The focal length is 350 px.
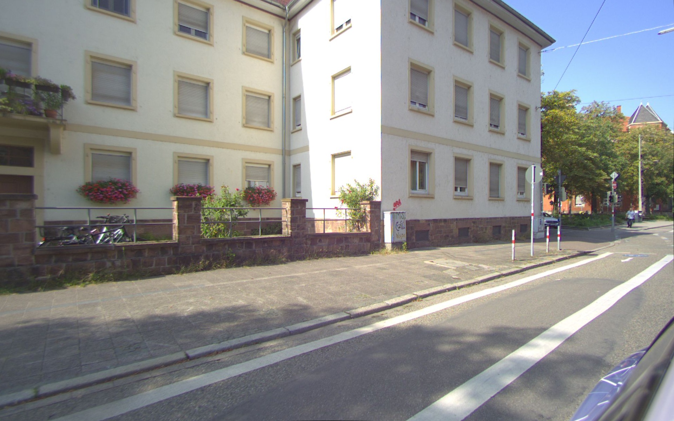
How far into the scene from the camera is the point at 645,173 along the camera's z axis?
1756 inches

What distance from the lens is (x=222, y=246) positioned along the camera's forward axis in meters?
8.23

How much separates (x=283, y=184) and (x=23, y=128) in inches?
356

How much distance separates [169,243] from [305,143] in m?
8.66

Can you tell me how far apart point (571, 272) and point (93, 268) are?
34.9 ft

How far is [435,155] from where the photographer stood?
1317cm

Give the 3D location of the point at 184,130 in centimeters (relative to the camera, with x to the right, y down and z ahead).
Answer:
(-572, -283, 1343)

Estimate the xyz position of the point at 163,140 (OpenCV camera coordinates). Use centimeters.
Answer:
(-630, -238, 1299)

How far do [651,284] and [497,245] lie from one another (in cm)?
682

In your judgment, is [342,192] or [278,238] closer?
[278,238]

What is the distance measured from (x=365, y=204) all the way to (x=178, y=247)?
5.85 meters

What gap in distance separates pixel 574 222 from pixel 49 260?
3687cm

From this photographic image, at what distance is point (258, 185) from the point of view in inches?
601

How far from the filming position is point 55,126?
34.3ft

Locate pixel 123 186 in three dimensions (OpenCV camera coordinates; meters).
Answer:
(-7.17, -0.67, 11.95)

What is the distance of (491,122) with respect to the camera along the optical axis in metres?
16.1

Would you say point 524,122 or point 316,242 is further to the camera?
point 524,122

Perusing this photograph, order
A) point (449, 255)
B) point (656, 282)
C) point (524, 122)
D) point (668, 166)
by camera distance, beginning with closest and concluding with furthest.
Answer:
point (656, 282) → point (449, 255) → point (524, 122) → point (668, 166)

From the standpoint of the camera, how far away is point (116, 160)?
12.2 metres

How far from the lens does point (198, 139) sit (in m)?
13.7

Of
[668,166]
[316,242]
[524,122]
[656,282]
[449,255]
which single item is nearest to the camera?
[656,282]

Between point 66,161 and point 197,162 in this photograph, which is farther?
point 197,162

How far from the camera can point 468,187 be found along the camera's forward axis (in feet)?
48.6
